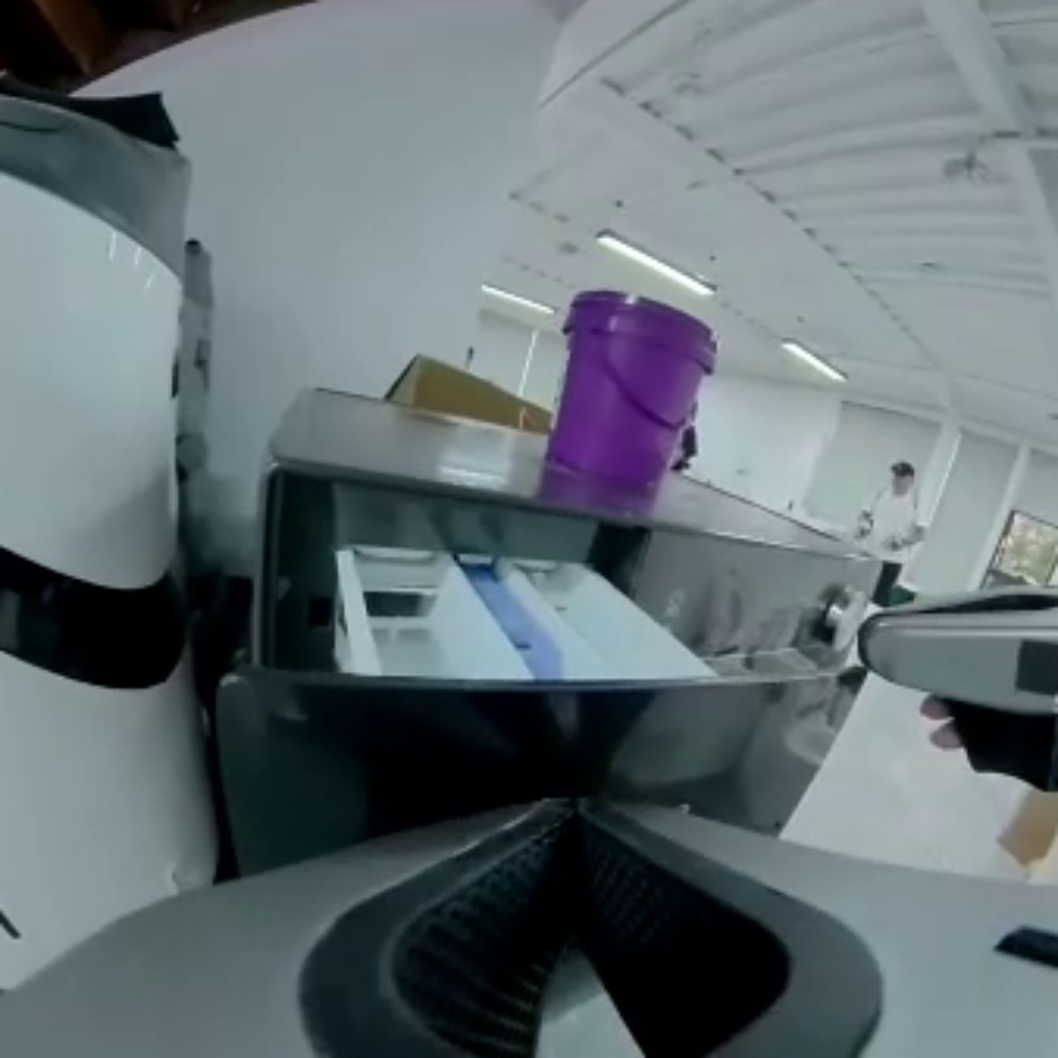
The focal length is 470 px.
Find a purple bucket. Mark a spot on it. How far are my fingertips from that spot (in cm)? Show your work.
Where the fingertips would meet: at (598, 778), depth ≈ 11.0 cm
Purple bucket: at (640, 358), depth ≈ 42.7 cm
Ahead = object depth - fingertip depth = 42.7 - 11.0 = 31.7 cm
Right of the fingertips ≈ 6.3 cm
Down from the fingertips ≈ -24.7 cm
Distance = sqrt(ahead^2 + right^2 + down^2) = sqrt(31.7^2 + 6.3^2 + (-24.7)^2) = 40.7 cm
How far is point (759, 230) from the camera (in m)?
2.78
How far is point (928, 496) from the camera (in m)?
4.64
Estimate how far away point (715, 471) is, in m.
6.41
